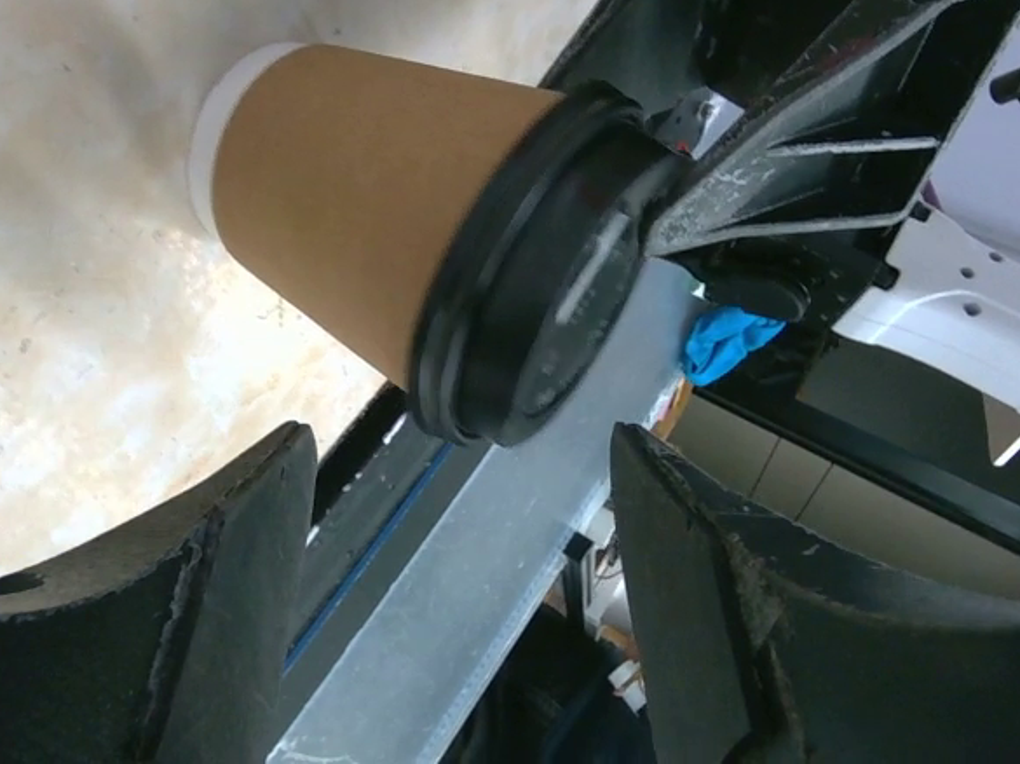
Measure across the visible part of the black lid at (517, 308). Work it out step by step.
Physical span ≈ 7.8 cm
Opposite edges: (446, 436), (633, 103)
Apparent span = √((633 − 446)² + (436 − 103)²) = 382 px
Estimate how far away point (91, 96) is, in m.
0.163
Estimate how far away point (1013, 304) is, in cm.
36.1
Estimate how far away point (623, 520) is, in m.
0.135
